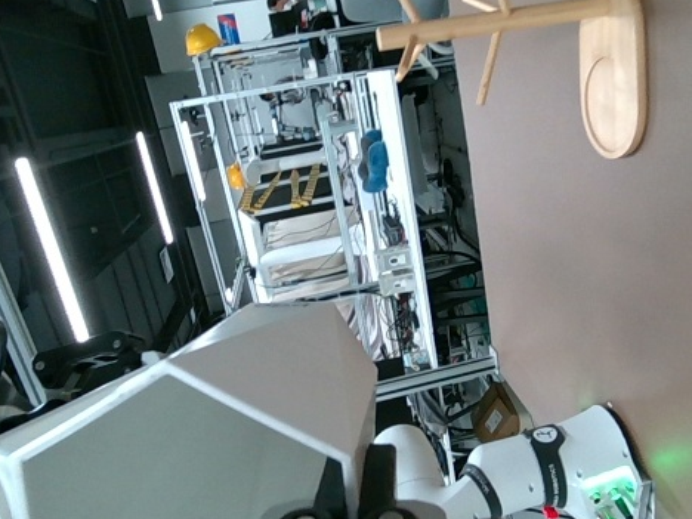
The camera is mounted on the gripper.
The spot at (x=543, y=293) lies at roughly 112.2 cm from the camera.
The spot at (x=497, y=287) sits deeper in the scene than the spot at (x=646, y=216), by 74.8 cm.
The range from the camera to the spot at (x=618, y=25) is 65.2 cm.
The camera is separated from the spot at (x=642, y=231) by 71.6 cm.
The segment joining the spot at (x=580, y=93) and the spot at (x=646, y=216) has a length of 22.0 cm.
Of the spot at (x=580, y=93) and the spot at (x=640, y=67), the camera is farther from the spot at (x=580, y=93).
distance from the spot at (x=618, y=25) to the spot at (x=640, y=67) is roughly 6.0 cm
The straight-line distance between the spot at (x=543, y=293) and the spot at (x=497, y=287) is 32.3 cm.
